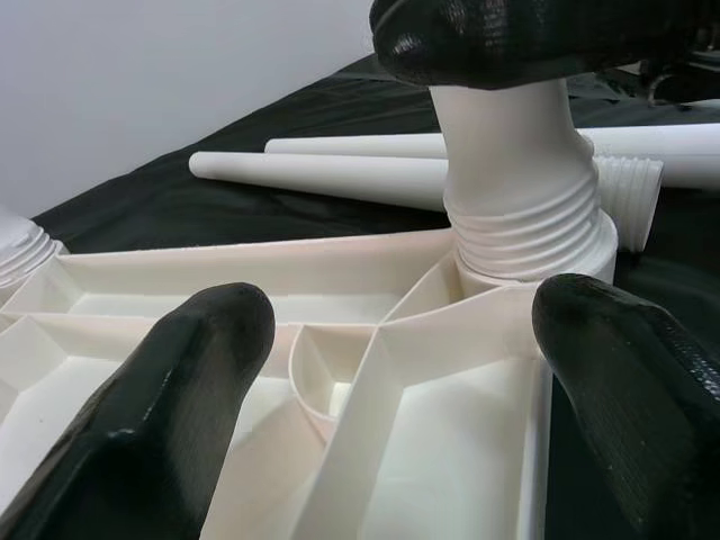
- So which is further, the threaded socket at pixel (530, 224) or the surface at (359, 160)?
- The surface at (359, 160).
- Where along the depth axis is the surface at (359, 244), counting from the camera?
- 20 centimeters.
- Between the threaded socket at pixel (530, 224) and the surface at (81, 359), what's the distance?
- 24 centimeters.
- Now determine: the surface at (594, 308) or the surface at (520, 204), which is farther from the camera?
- The surface at (520, 204).
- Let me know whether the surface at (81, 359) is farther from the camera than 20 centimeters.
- Yes.
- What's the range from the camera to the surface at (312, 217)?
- 33 centimeters.
